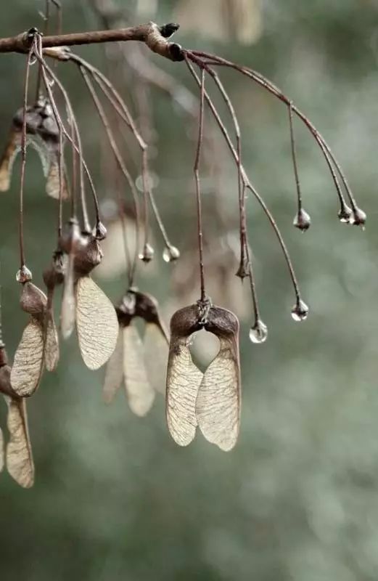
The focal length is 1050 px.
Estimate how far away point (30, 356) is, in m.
0.218
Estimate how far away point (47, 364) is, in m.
0.216
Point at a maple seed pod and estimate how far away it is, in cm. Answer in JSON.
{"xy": [208, 386], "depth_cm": 22.0}
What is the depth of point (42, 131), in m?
0.248
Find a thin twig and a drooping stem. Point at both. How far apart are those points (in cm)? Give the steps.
Thin twig: pixel (248, 184), depth: about 24.1 cm
Drooping stem: pixel (241, 200), depth: about 23.3 cm
Difference across the image: about 0.5 cm
Depth difference = 24.1 - 23.3 = 0.8 cm
Straight-line distance = sqrt(difference across the image^2 + depth difference^2) = sqrt(0.5^2 + 0.8^2) = 0.9 cm
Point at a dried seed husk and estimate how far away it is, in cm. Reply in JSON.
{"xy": [221, 383], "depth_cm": 22.1}
